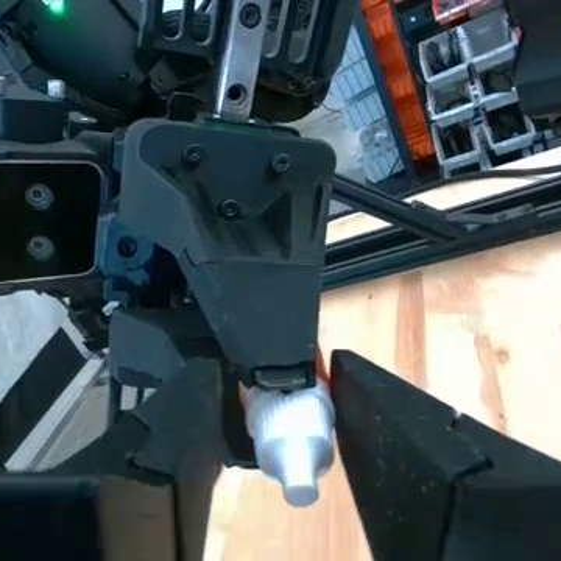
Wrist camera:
Operator: What vertical jog, in the gripper frame, puts the fingertips in line with the white cap? Answer in mm. Format: JSON Positive means down.
Robot: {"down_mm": 3}
Operator: Range to the white cap? Answer in mm. Format: JSON
Robot: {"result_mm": 92}
